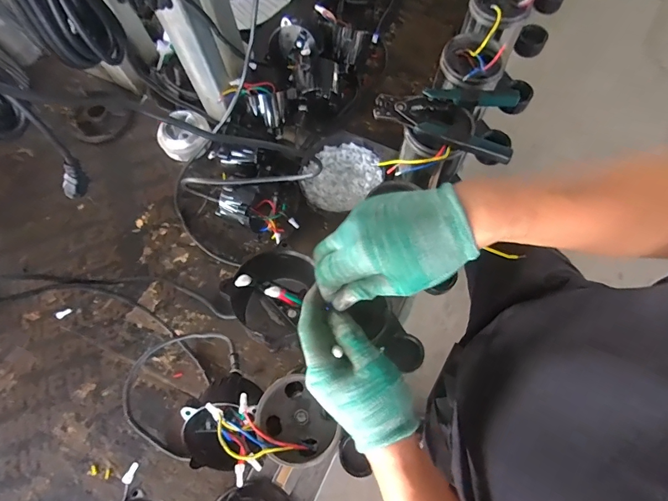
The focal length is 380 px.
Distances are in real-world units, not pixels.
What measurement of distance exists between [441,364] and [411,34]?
1022mm

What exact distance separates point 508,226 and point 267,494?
462 mm

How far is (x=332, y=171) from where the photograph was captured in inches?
26.50

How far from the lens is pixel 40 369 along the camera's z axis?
61.0 cm

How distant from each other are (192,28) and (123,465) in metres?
0.626

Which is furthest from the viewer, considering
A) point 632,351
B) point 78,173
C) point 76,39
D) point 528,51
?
point 528,51

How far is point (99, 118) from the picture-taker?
2.449 feet

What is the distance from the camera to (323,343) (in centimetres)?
33.3

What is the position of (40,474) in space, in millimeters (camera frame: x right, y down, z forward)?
(-426, 325, 554)

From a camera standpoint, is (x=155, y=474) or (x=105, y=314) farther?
(x=105, y=314)

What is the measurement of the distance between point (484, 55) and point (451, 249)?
423 millimetres

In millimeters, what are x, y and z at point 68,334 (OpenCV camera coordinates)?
(-433, 137, 621)

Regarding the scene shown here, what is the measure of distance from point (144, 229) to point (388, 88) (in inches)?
21.43

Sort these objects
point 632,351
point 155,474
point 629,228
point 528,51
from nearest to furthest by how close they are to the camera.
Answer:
point 632,351 < point 629,228 < point 155,474 < point 528,51

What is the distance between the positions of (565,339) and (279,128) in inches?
21.76

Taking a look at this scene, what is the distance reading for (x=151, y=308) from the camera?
0.634 metres

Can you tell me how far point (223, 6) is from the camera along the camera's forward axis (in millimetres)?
573

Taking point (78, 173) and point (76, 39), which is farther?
point (78, 173)

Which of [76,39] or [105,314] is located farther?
[105,314]

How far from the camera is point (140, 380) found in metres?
0.594

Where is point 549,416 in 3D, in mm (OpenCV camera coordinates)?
(158, 121, 279)

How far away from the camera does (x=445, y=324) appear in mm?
1387

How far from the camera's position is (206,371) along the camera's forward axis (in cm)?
60.4
